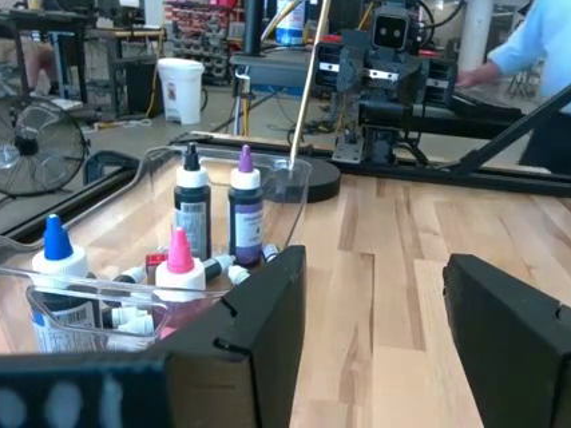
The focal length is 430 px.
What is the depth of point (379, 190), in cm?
48.6
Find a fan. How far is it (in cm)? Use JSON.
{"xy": [23, 145], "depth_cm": 199.5}
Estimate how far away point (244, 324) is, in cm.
6.5
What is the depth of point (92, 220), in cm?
38.6
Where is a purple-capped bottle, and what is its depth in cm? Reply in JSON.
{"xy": [252, 233], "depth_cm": 37.3}
